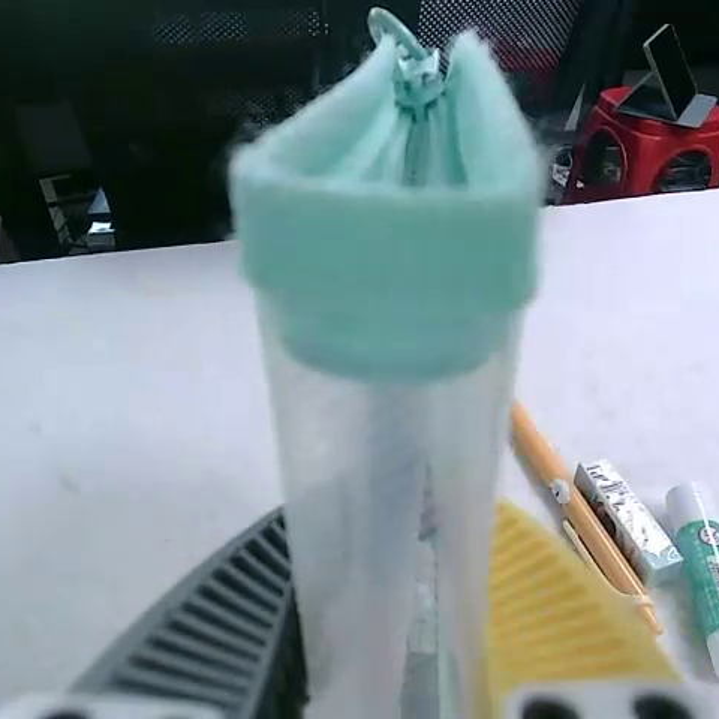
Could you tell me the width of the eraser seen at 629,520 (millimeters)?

19

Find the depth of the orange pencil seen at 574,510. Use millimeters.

299

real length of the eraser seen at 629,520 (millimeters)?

59

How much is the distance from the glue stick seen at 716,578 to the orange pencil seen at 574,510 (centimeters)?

6

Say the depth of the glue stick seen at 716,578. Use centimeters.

26

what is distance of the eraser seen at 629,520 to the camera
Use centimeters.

29

